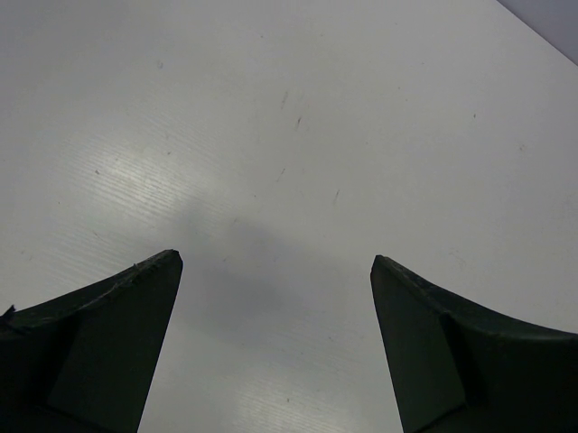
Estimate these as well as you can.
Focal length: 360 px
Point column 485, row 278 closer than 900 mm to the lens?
yes
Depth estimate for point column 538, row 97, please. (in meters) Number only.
0.450
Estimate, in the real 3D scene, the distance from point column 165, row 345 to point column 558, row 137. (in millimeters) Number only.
537
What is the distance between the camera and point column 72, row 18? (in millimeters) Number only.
306
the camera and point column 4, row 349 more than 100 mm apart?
no
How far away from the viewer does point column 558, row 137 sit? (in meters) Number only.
0.460
